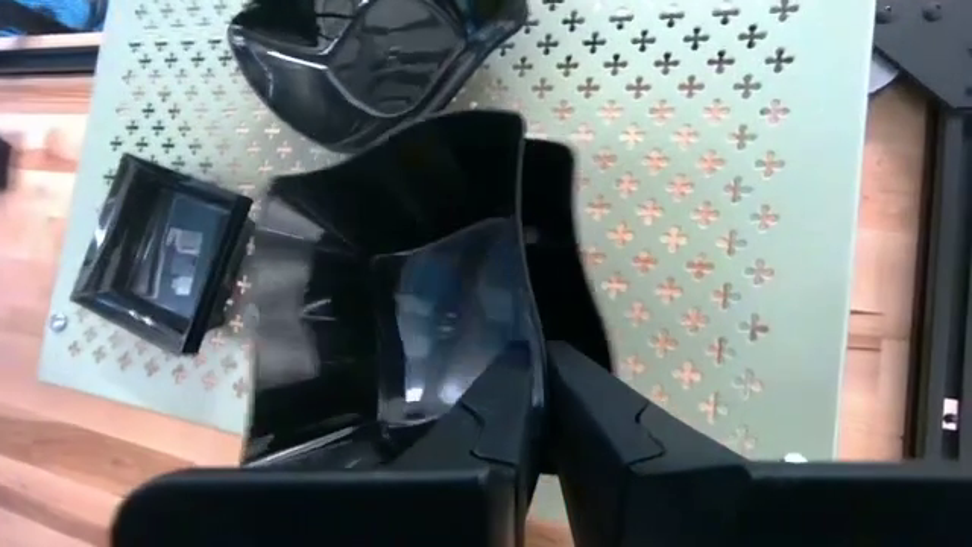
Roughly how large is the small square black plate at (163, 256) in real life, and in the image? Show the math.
True span: about 6.2 cm
Opposite edges: (137, 333), (192, 180)
Span in the image = sqrt((192 - 137)^2 + (333 - 180)^2) = 163 px
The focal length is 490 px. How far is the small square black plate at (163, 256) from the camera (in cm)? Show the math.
Distance = focal length * true span / span in the image = 490 * 6.2 / 163 = 18.6 cm
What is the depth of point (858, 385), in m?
0.254
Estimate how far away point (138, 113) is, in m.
0.225
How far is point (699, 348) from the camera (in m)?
0.145
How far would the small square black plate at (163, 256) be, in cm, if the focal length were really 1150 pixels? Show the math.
Distance = focal length * true span / span in the image = 1150 * 6.2 / 163 = 43.7 cm
